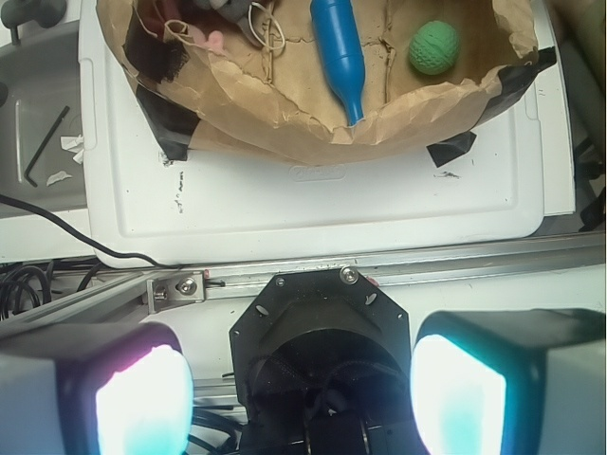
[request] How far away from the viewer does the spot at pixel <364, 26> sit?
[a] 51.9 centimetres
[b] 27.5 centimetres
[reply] b
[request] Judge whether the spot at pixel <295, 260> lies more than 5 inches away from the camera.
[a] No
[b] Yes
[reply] b
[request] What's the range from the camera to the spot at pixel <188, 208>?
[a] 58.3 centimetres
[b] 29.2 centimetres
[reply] b
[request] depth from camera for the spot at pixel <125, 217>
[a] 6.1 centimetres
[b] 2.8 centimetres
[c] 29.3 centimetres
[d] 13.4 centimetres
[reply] c
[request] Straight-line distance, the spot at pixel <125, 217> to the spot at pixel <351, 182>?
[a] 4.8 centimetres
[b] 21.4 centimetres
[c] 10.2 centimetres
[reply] b
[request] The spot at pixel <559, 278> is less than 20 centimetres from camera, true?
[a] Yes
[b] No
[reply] b
